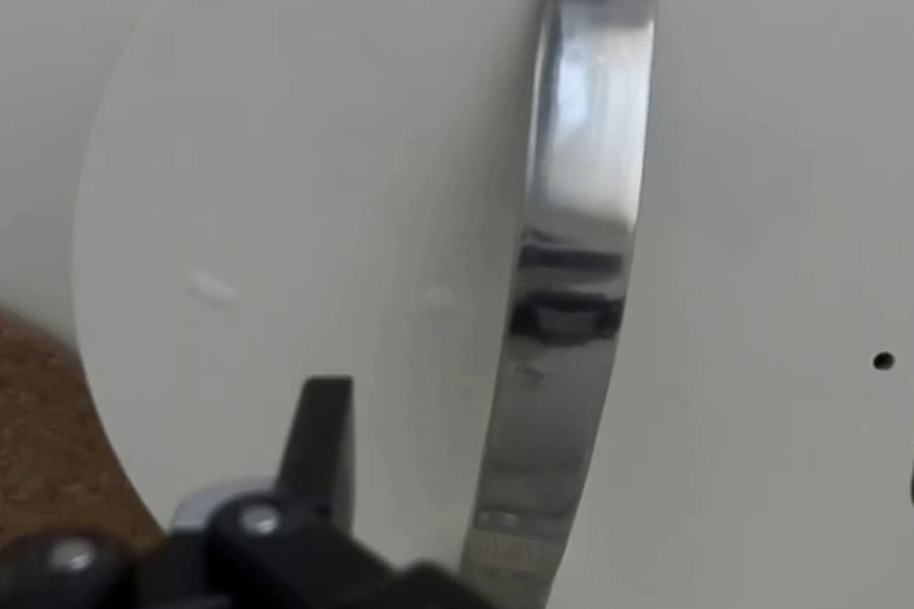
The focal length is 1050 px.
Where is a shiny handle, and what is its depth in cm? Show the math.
Location: (589, 108)
Edge pixels: (515, 264), (626, 281)
Span in the image = √((626 − 515)² + (281 − 264)²) = 112 px
Actual span ≈ 1.9 cm
Depth = focal length × actual span / span in the image = 1050 × 1.9 / 112 = 17.8 cm
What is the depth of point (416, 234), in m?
0.209
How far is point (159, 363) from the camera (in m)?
0.220
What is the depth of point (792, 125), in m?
0.209
